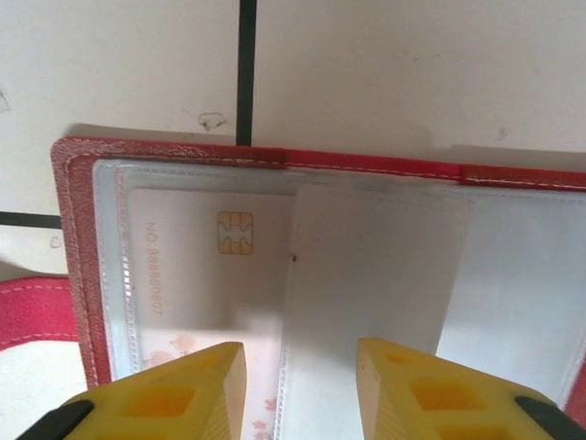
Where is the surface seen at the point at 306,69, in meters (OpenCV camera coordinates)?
(0.003, -0.035, 0.090)

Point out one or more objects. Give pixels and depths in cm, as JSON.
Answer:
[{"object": "open card holder", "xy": [74, 236], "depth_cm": 10.1}, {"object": "credit cards", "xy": [205, 265], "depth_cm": 10.0}]

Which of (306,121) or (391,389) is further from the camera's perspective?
(306,121)

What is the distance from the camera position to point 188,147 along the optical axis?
0.312 ft

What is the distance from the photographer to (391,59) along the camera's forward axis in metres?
0.089

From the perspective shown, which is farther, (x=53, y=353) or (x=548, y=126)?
(x=53, y=353)

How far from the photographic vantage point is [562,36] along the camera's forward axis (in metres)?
0.087

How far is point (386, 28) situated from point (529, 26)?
0.032m

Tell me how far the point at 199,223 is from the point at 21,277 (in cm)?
5.9

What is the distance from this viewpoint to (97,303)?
0.106 m

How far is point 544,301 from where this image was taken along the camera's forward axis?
102mm

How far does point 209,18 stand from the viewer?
87 mm

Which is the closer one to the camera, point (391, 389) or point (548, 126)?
point (391, 389)

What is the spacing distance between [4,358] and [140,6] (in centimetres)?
11.3

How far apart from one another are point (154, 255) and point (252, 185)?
3.2cm

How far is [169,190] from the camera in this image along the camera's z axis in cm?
9.4

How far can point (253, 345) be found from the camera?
10.8cm

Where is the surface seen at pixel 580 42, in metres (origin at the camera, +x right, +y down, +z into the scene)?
(0.066, -0.041, 0.088)
